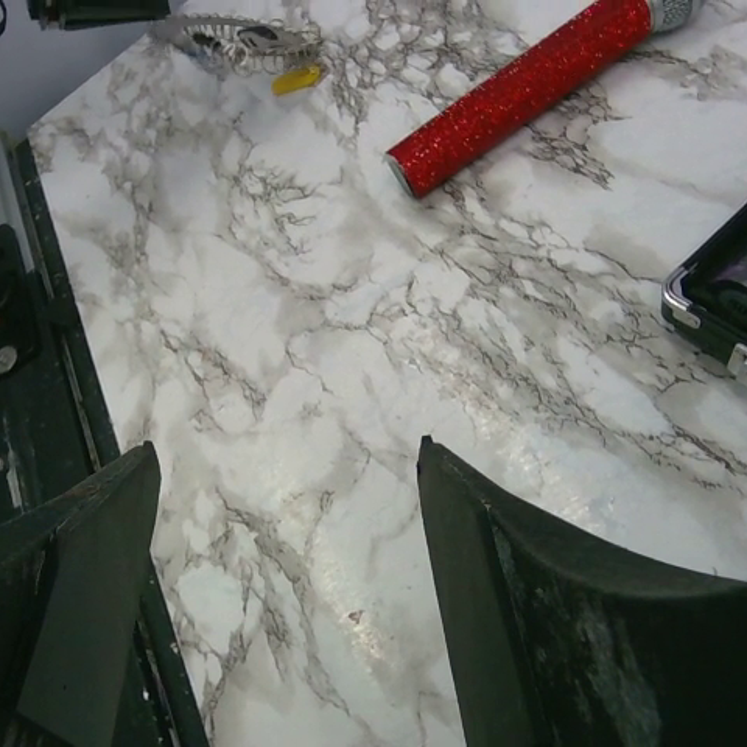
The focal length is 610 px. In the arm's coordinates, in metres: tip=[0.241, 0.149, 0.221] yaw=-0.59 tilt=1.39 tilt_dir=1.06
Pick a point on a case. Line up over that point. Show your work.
Case: pixel (735, 296)
Spot straight below the gripper: (454, 591)
Error right in the image ≈ 0.156 m
Error up in the image ≈ 0.115 m
Image right, in the arm's axes = (cos(yaw), sin(yaw)) = (cos(-0.59), sin(-0.59)) = (0.831, -0.556)
Image up, in the arm's axes = (-sin(yaw), cos(yaw)) = (0.556, 0.831)
Move = error right * image right + error up * image up = 0.156 * (0.831, -0.556) + 0.115 * (0.556, 0.831) = (0.194, 0.009) m
New position = tip + move = (0.241, 0.149) + (0.194, 0.009) = (0.435, 0.158) m
Length of the move = sqrt(0.194^2 + 0.009^2) = 0.194 m
Lined up to begin with (within 0.02 m)? 0.194 >= 0.02, so no
